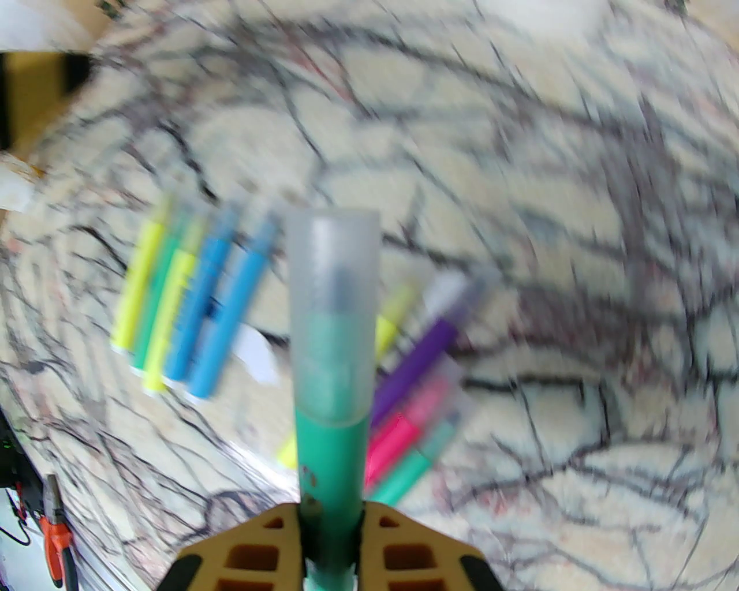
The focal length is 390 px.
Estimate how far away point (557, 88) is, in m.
0.182
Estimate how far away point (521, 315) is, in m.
0.175
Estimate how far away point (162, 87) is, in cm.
30.2
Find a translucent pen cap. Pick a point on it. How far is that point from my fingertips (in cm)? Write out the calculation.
Where the fingertips would meet: pixel (342, 491), depth ~ 9.0 cm
Translucent pen cap: pixel (332, 244), depth ~ 5.8 cm
Forward = object depth - fingertip depth = 5.8 - 9.0 = -3.2 cm
Right of the fingertips ~ -0.2 cm
Down from the fingertips ~ -5.7 cm
Distance = sqrt(forward**2 + right**2 + down**2) = sqrt((-3.2)**2 + (-0.2)**2 + (-5.7)**2) = 6.5 cm
